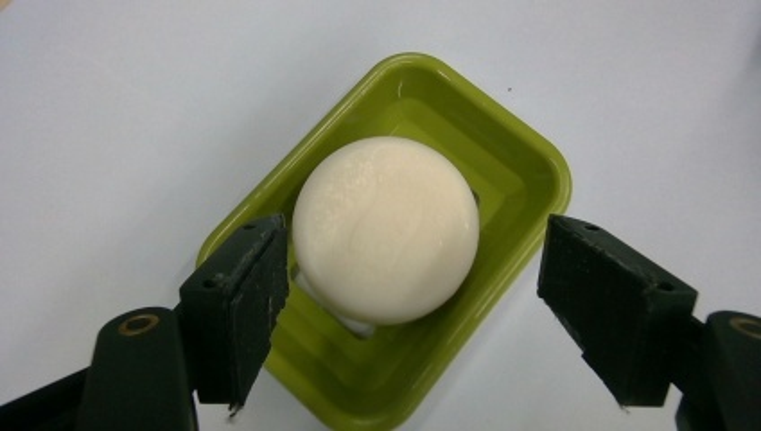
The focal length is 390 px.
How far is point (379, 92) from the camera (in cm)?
16.2
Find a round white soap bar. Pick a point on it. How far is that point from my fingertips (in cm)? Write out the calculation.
Where the fingertips would meet: at (413, 241), depth: about 11.4 cm
Round white soap bar: at (386, 211), depth: about 12.9 cm
Ahead = object depth - fingertip depth = 12.9 - 11.4 = 1.5 cm
Right of the fingertips: about -0.8 cm
Down from the fingertips: about -0.9 cm
Total distance = sqrt(ahead^2 + right^2 + down^2) = sqrt(1.5^2 + (-0.8)^2 + (-0.9)^2) = 1.9 cm
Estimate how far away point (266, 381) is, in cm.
16.2
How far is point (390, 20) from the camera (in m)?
0.204
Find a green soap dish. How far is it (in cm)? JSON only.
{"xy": [359, 381], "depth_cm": 14.6}
